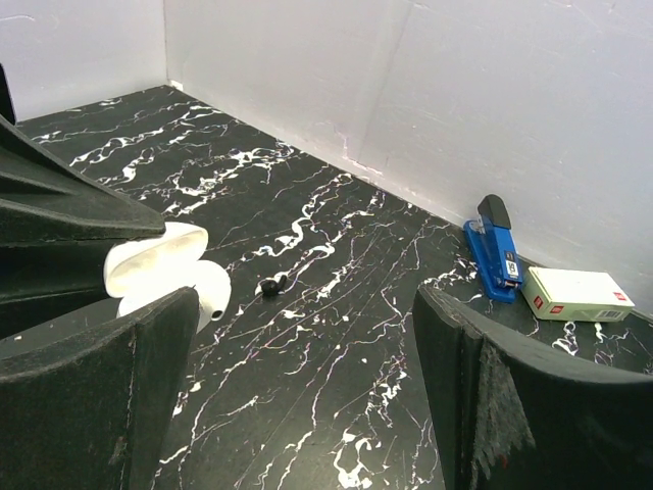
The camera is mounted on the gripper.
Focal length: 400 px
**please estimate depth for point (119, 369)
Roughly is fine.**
9 cm

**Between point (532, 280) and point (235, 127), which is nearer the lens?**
Point (532, 280)

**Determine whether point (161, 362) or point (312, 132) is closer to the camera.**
Point (161, 362)

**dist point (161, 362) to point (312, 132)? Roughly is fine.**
58 cm

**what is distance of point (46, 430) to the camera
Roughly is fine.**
6 cm

